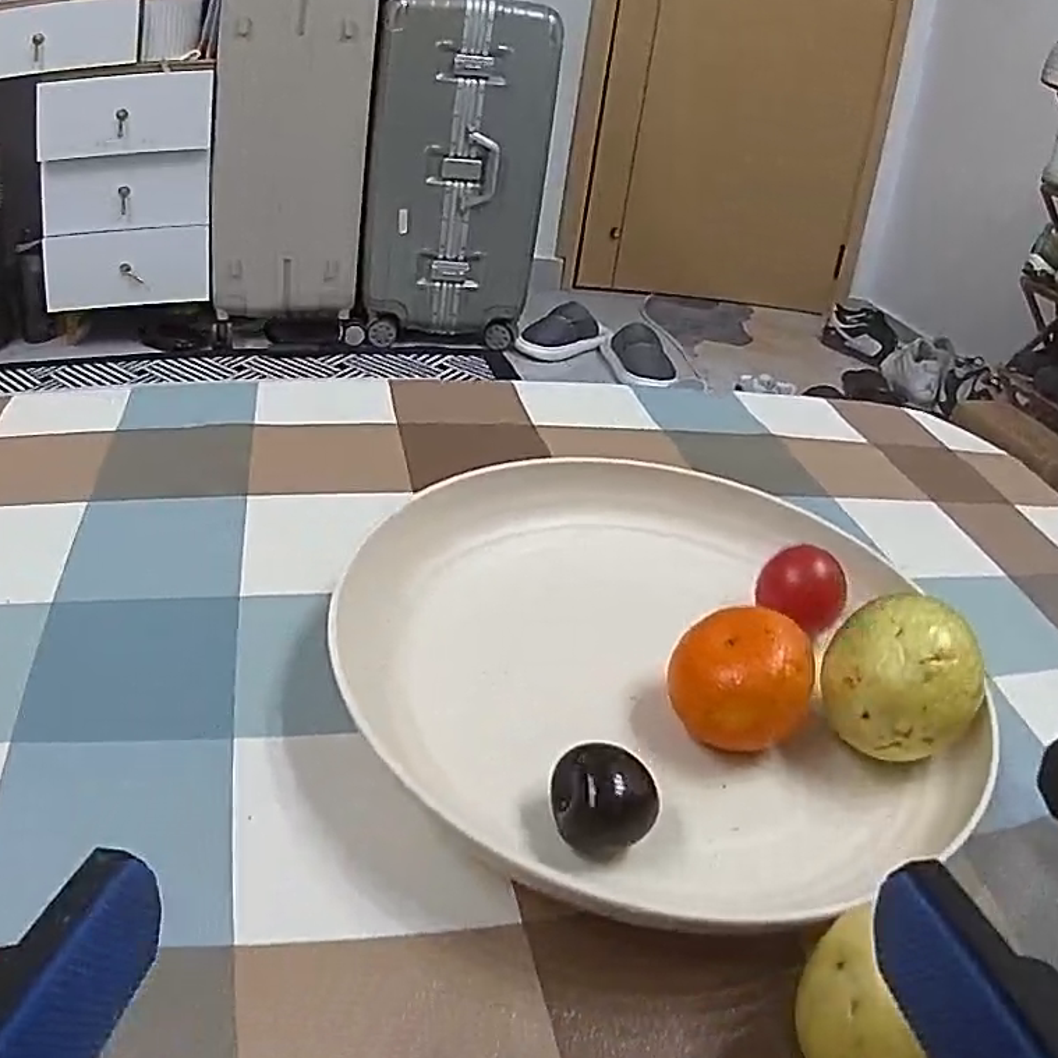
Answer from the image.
1. Where, left or right, would the red tomato near [798, 583] be in a top-bottom flipped copy of the picture?
right
2. To push the red tomato near [798, 583] off the nearer of the photo's left and right edges, which side of it do I poke, right or left?
left
3. Splitting the photo down the middle, which half would be safe to throw away if the orange near [743, 671] is needed, left or right?
left
